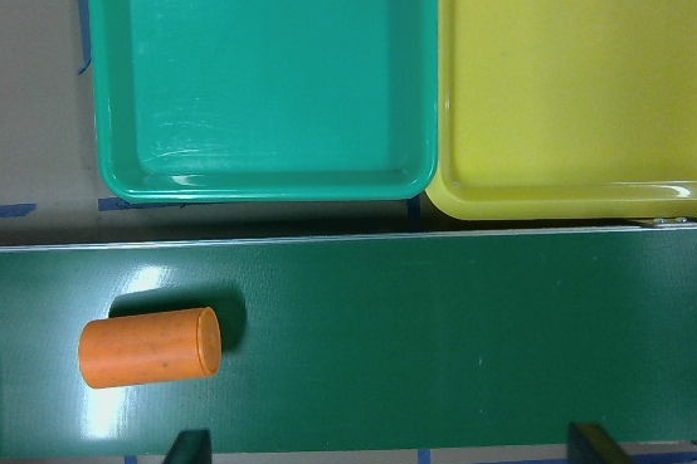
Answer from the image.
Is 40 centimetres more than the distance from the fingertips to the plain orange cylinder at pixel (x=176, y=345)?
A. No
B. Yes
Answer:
B
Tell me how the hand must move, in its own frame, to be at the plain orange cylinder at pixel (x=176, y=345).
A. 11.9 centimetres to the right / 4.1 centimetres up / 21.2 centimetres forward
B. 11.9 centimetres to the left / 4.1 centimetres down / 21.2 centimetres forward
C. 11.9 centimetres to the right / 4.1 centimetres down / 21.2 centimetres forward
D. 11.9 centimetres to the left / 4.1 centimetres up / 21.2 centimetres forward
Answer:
B
